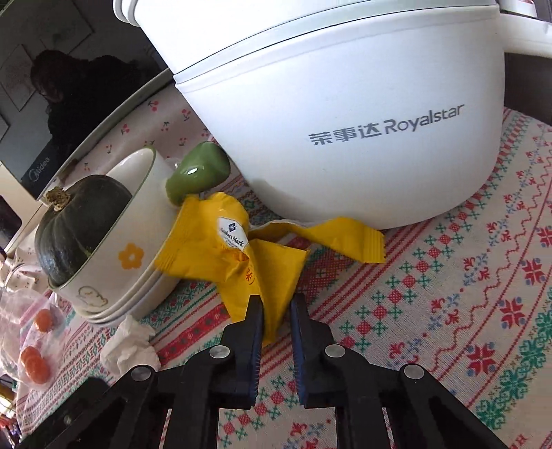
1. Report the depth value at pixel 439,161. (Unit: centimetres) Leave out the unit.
9.9
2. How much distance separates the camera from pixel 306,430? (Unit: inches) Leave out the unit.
3.8
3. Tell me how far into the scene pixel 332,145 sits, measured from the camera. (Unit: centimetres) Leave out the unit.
10.0
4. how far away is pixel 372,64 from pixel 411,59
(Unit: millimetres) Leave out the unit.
15
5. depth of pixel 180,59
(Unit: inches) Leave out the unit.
3.7
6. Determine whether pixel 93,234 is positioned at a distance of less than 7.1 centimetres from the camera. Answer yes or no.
No
